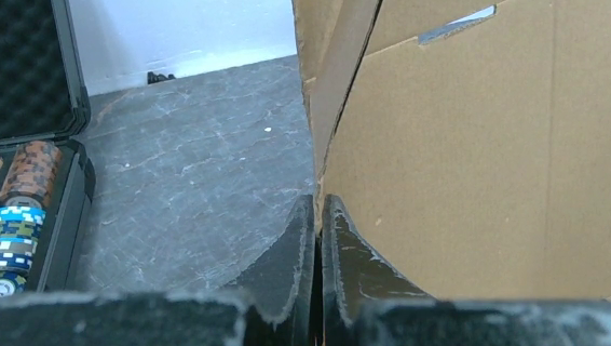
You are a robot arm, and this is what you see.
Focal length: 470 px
Could you estimate how far the paper box at (510, 125) is from the camera? [millimeters]
227
What depth would a depth sensor at the camera report for the point at (13, 106)? [millimeters]
464
how far away is the point at (524, 70) from the camera in this shot
[millimeters]
213
Say the depth of the point at (411, 337). [millimeters]
32
If I drew a straight line from the paper box at (510, 125) to the point at (524, 70), how long would it be? [millimeters]
28
I'd like to know the distance between the point at (458, 223) and the point at (13, 106). [millimeters]
438
